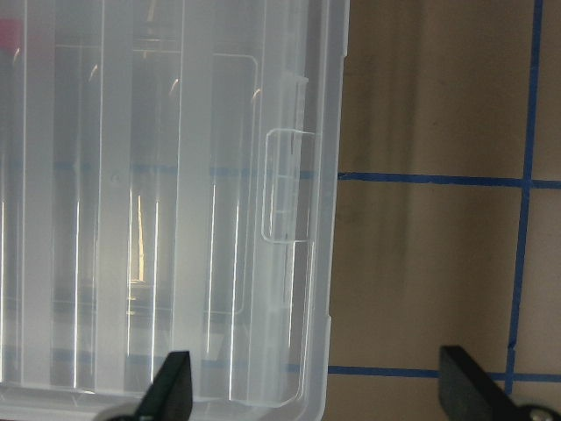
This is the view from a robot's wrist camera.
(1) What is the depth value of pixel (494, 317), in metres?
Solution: Looks like 0.499 m.
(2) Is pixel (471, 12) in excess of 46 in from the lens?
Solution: no
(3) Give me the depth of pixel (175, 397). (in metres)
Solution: 0.125 m, roughly.
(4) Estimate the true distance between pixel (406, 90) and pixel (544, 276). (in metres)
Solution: Close to 0.282 m.
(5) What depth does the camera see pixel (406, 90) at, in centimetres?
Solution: Pixel (406, 90) sits about 47.9 cm away.
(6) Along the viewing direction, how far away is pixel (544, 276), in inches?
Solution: That's 19.5 in.
